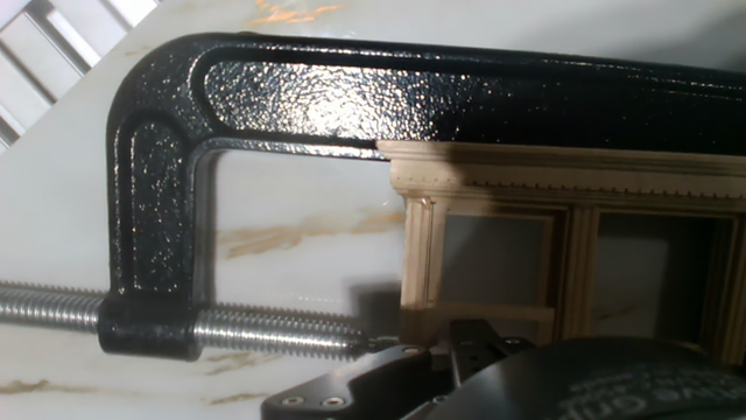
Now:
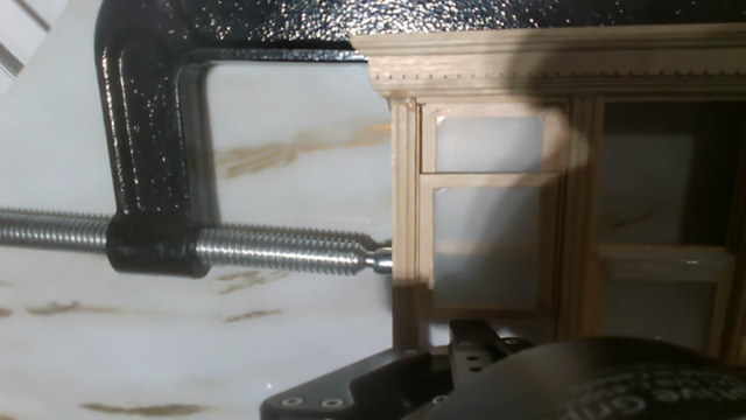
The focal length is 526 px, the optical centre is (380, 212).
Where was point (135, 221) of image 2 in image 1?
[132, 301]
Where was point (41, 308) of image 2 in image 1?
[3, 387]
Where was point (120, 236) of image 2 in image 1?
[115, 316]
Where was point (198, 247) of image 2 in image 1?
[196, 330]
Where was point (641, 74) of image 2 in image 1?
[634, 191]
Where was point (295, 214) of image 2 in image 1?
[295, 296]
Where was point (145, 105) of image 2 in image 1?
[153, 185]
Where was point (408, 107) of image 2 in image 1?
[423, 205]
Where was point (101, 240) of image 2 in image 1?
[91, 319]
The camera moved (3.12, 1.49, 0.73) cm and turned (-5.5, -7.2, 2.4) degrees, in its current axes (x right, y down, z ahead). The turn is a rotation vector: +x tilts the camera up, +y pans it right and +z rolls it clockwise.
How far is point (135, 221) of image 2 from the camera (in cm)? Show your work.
Match in image 1: (132, 301)
Lens distortion: small
Without the rotation = (132, 301) rotated by (5.5, 7.2, -2.4) degrees = (214, 255)
Shift in x = 214 − 135 = 79 px
Pixels from centre = 214 − 380 = -166 px
Depth = (focal length × move right − pixels from centre × move ahead) ÷ shift = (526 × 3.12 − (-166) × 0.73) ÷ 79 = (1641.12 − (-121.18)) ÷ 79 = 1762.3 ÷ 79 = 22.3 cm
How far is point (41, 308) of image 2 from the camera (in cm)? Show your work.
Match in image 1: (3, 387)
Lens distortion: small
Without the rotation = (3, 387) rotated by (5.5, 7.2, -2.4) degrees = (109, 334)
Shift in x = 109 − 41 = 68 px
Pixels from centre = 109 − 380 = -271 px
Depth = (focal length × move right − pixels from centre × move ahead) ÷ shift = (526 × 3.12 − (-271) × 0.73) ÷ 68 = (1641.12 − (-197.83)) ÷ 68 = 1838.95 ÷ 68 = 27.0 cm
